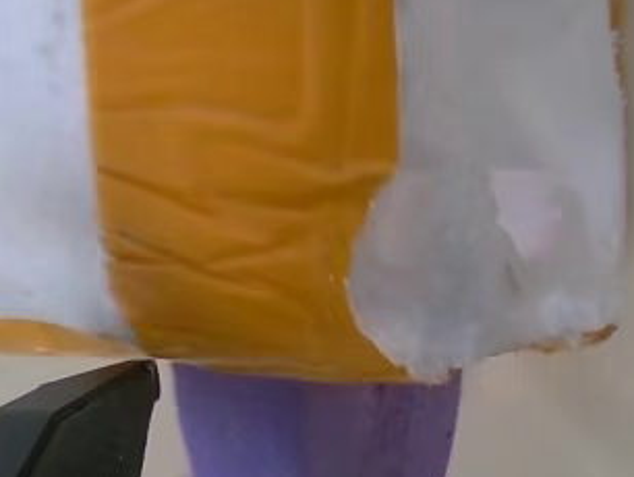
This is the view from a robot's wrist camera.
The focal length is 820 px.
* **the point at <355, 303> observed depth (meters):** 0.078
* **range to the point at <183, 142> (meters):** 0.074
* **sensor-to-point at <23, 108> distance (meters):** 0.082
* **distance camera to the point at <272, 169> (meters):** 0.073
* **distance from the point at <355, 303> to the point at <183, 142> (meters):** 0.022
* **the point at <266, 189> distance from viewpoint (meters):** 0.073
